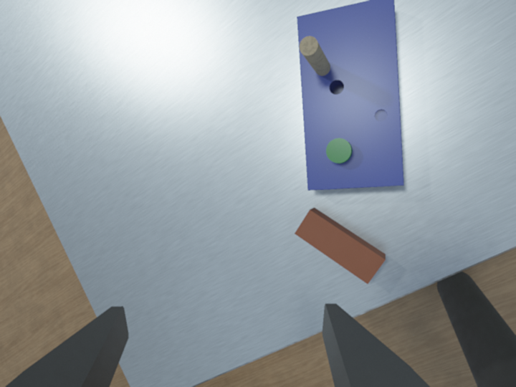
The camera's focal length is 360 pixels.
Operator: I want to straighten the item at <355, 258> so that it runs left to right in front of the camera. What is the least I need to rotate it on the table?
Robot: ~32°.
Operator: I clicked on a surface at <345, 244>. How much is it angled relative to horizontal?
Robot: ~0°.
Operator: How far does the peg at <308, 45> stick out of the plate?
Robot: ~62 mm.
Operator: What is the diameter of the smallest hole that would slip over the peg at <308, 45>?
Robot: ~14 mm.
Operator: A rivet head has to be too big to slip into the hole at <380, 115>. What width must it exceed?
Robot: ~10 mm.
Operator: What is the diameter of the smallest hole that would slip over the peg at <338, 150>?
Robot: ~22 mm.
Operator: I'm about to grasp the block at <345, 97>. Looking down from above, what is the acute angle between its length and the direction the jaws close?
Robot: ~86°.
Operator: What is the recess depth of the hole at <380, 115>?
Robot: ~3 mm.
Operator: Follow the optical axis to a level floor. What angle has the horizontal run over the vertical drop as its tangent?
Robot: ~20°.
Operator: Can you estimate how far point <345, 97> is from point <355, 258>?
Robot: ~148 mm.
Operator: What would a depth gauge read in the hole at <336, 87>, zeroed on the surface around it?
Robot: ~21 mm.
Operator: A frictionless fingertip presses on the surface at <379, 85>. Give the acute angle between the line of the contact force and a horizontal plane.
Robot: ~90°.
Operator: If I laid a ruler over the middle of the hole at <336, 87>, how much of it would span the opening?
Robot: ~13 mm.
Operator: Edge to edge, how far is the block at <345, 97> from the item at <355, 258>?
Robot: ~19 mm.
